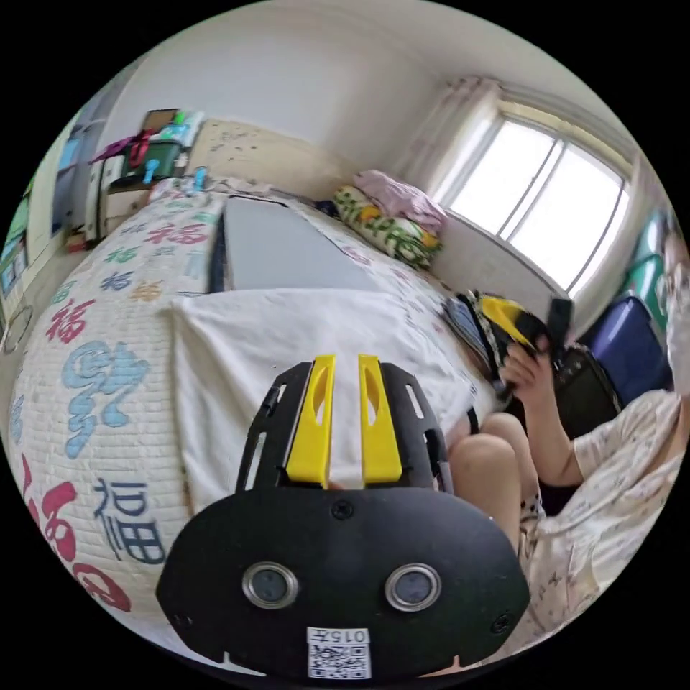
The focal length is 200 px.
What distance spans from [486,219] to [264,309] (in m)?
2.985

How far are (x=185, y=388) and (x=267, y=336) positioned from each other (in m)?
0.196

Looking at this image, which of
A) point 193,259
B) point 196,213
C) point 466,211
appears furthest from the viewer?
point 466,211

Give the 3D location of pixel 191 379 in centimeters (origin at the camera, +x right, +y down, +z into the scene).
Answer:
(-28.5, 5.0, 30.2)

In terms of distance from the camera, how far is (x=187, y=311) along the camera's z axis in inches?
14.29

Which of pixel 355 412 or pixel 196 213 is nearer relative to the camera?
pixel 355 412

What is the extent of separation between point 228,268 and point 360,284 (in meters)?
0.544

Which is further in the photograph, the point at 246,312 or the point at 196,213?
the point at 196,213

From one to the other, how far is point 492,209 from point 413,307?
236.4 centimetres

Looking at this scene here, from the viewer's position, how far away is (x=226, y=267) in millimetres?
565

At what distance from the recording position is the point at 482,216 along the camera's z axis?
1.958 metres

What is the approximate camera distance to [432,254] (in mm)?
2162

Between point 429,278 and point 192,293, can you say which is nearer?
point 192,293

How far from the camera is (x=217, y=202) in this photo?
110.4 centimetres

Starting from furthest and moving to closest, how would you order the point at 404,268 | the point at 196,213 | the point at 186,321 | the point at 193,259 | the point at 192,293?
the point at 404,268
the point at 196,213
the point at 193,259
the point at 192,293
the point at 186,321

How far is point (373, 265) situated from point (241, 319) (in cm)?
109.5

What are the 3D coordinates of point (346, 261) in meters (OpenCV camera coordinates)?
(-0.004, -0.490, 1.034)

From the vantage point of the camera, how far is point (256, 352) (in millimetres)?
376

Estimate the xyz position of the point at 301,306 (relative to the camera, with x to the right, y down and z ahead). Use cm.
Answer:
(-11.8, -11.7, 50.3)

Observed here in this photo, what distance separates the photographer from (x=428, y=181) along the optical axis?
1.975m

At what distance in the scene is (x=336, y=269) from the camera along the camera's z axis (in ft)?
2.922

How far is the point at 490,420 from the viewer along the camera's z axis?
0.580 m

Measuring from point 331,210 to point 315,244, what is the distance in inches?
71.04
